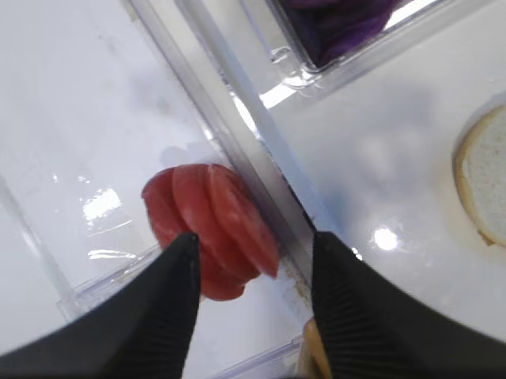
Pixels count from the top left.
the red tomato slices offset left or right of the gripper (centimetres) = left: 2.4
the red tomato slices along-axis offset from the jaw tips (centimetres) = 8.0
